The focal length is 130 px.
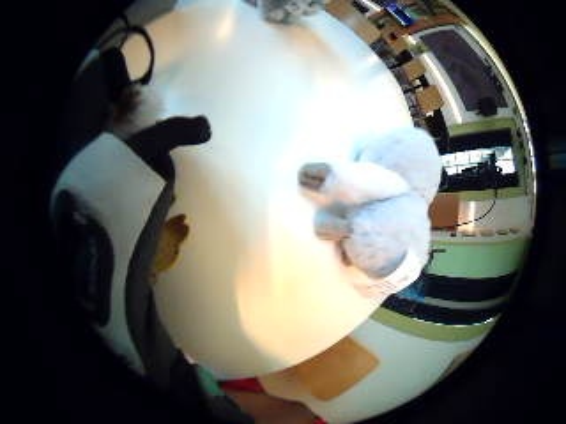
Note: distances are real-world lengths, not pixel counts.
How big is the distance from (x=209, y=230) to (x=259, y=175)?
0.159 ft

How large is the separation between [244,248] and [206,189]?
0.151 ft

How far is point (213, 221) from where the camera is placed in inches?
3.09

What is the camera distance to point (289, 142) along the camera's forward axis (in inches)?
3.73

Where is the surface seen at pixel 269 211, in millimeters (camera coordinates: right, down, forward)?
(-12, 5, 90)

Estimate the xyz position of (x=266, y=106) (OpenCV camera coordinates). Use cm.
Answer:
(-1.7, -7.8, 9.1)

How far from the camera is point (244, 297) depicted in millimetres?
83

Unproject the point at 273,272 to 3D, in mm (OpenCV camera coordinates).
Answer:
(-10, 51, 91)

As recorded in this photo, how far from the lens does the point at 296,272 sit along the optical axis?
0.096 metres

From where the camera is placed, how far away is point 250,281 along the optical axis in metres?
0.085

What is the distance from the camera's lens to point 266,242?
8.9 centimetres

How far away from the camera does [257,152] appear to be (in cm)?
8.7

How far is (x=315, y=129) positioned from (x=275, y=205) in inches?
2.91

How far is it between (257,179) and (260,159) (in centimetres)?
1.4

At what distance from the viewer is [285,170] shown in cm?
9.2

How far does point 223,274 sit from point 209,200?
0.052 metres

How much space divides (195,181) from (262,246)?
0.206 ft

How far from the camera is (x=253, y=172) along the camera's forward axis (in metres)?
0.085
